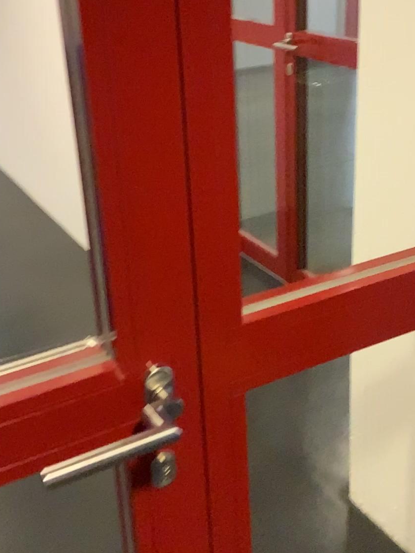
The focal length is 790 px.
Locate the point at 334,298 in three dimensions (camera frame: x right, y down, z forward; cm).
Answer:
(15, 3, 94)

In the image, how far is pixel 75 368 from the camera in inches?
32.6

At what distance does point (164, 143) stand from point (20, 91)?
3668 millimetres

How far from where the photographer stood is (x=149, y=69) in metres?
0.72

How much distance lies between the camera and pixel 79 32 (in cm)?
68

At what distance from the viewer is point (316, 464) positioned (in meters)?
2.34

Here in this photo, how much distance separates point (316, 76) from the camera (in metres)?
3.02

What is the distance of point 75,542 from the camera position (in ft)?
7.03

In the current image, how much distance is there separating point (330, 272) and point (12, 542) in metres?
1.54

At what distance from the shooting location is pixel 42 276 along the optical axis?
143 inches

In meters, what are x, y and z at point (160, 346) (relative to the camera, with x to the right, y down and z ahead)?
(-0.05, 0.07, 0.85)

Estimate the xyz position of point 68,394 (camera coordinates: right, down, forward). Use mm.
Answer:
(-142, 121, 820)

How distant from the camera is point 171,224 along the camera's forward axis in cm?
80

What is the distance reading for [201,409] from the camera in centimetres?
90
